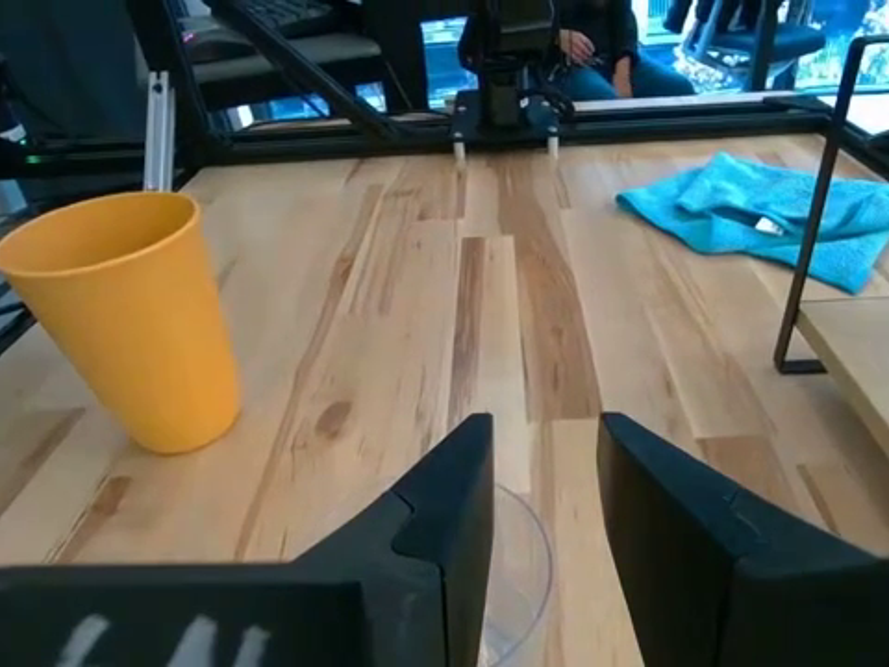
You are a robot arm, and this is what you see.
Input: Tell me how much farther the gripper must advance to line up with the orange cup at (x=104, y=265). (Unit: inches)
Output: roughly 5.6 in
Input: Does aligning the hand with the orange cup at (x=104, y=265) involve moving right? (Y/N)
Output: N
